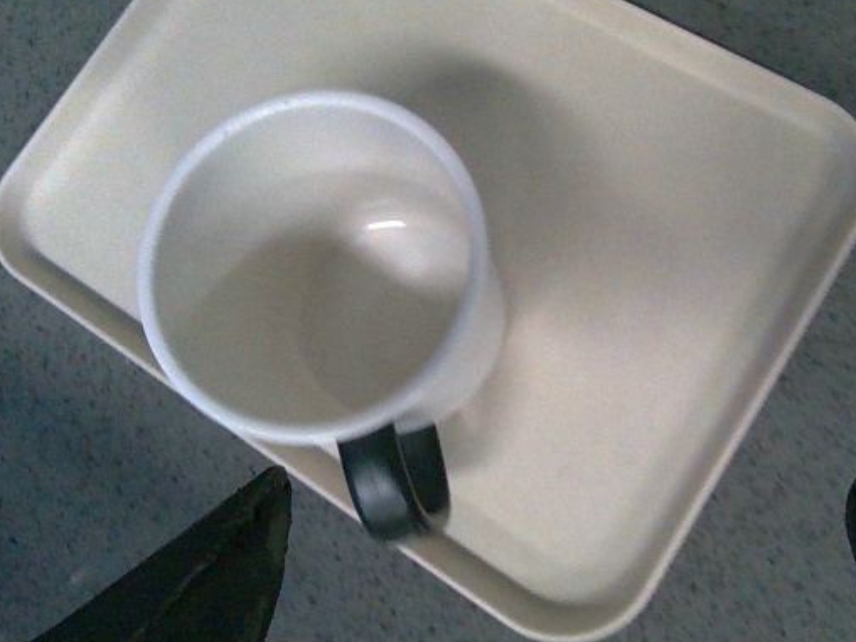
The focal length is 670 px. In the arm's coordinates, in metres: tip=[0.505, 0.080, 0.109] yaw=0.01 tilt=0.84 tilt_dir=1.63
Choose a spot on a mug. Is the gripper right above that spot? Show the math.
Mug: pixel (321, 297)
Going straight down, the gripper lands at: (553, 527)
Gap right in the picture ≈ -0.089 m
Gap up in the picture ≈ 0.083 m
Picture right, in the arm's axes = (cos(yaw), sin(yaw)) = (cos(0.01), sin(0.01)) = (1.000, 0.010)
Picture up, in the arm's axes = (-sin(yaw), cos(yaw)) = (-0.010, 1.000)
Move = gap right · picture right + gap up · picture up = -0.089 · (1.000, 0.010) + 0.083 · (-0.010, 1.000) = (-0.090, 0.082) m
New position = tip + move = (0.505, 0.080) + (-0.090, 0.082) = (0.415, 0.162) m
Distance to move = √((-0.090)² + 0.082²) = 0.122 m
Lined up (within 0.02 m)? 0.122 ≥ 0.02, so no
